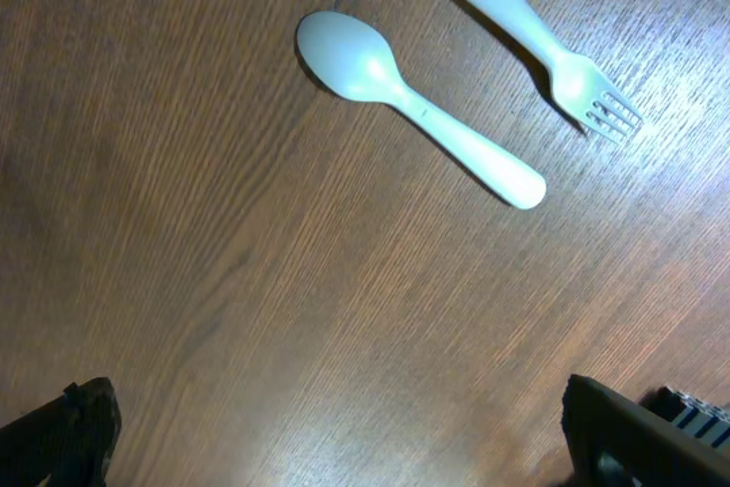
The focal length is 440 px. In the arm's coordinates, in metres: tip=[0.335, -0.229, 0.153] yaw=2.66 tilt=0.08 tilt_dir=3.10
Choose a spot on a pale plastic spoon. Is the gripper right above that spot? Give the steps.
Pale plastic spoon: at (422, 110)
Spot straight below the gripper: (309, 193)
Gap right in the image ≈ 0.058 m
Gap up in the image ≈ 0.045 m
Image right, in the arm's axes = (cos(yaw), sin(yaw)) = (cos(2.66), sin(2.66)) = (-0.886, 0.463)
Image up, in the arm's axes = (-sin(yaw), cos(yaw)) = (-0.463, -0.886)
Move = gap right * image right + gap up * image up = 0.058 * (-0.886, 0.463) + 0.045 * (-0.463, -0.886) = (-0.072, -0.013) m
New position = tip + move = (0.335, -0.229) + (-0.072, -0.013) = (0.263, -0.242) m
Length of the move = sqrt((-0.072)^2 + (-0.013)^2) = 0.073 m
Lined up (within 0.02 m)? 0.073 >= 0.02, so no
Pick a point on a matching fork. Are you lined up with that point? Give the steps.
Matching fork: at (572, 75)
Spot straight below the gripper: (309, 193)
Gap right in the image ≈ 0.133 m
Gap up in the image ≈ 0.063 m
Image right, in the arm's axes = (cos(yaw), sin(yaw)) = (cos(2.66), sin(2.66)) = (-0.886, 0.463)
Image up, in the arm's axes = (-sin(yaw), cos(yaw)) = (-0.463, -0.886)
Move = gap right * image right + gap up * image up = 0.133 * (-0.886, 0.463) + 0.063 * (-0.463, -0.886) = (-0.147, 0.006) m
New position = tip + move = (0.335, -0.229) + (-0.147, 0.006) = (0.188, -0.223) m
Length of the move = sqrt((-0.147)^2 + 0.006^2) = 0.147 m
Lined up (within 0.02 m)? 0.147 >= 0.02, so no
